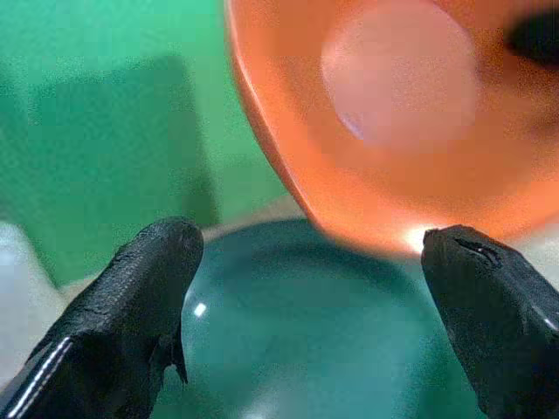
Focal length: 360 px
Give me the depth of the spot at (130, 374). Give it in meters. Round it.

The camera depth at the spot at (130, 374) is 0.06 metres.

What's the difference between how far the spot at (410, 128) is and how far the spot at (303, 194) is from the camera (meters)? Round it.

How much farther the spot at (410, 128) is than the spot at (303, 194) from the camera: 0.06 metres.

Is the spot at (120, 298) more remote from the camera than the spot at (518, 41)? (Y/N)

N.

How far into the scene is the spot at (479, 367), counting from the camera (meters)? Round it.

The distance between the lens and the spot at (479, 367) is 0.08 metres.

In this picture, how far from the camera is the spot at (243, 316) (meters)? Round it.

The z-distance from the camera to the spot at (243, 316) is 0.24 metres.

Quick check: how far is the spot at (518, 41) from the spot at (410, 128) (meters)? Round it.

A straight line from the spot at (518, 41) to the spot at (410, 128) would be 0.07 metres long.

